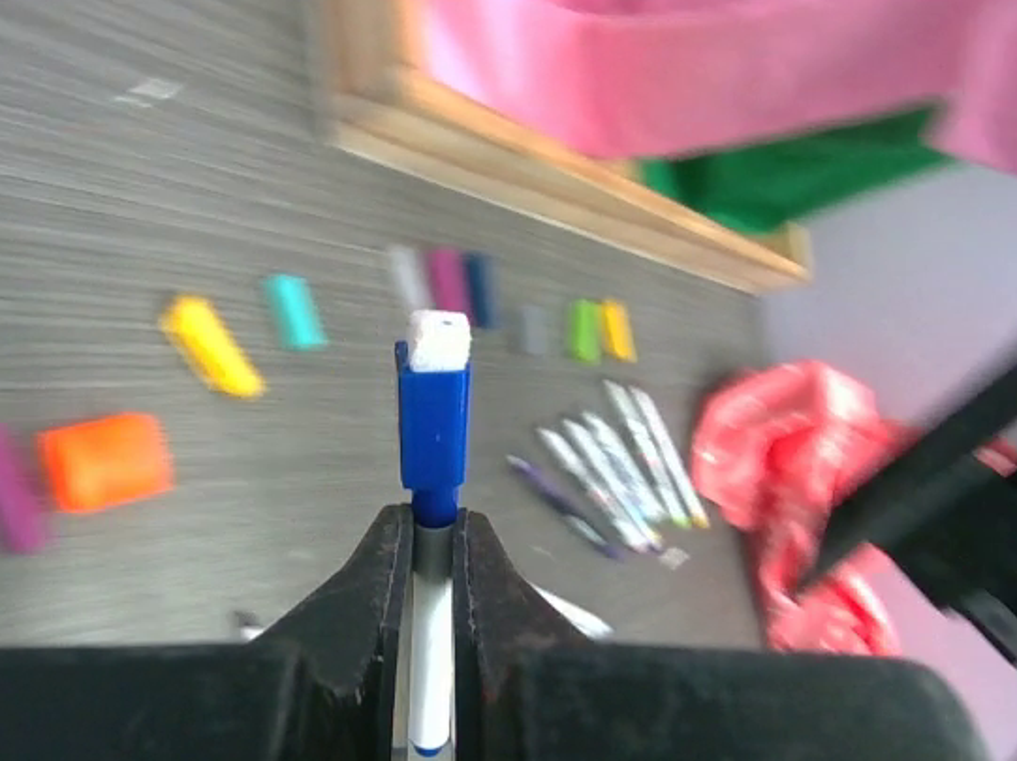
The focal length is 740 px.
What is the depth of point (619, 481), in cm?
48.1
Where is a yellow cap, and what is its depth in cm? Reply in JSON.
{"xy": [211, 344], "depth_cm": 26.7}
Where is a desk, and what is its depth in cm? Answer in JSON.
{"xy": [23, 213], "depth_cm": 23.4}
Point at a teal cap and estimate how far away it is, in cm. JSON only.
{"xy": [292, 310], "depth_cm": 29.8}
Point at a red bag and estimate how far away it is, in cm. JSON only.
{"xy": [784, 476], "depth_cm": 60.1}
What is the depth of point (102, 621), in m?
0.235
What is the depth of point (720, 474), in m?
0.597
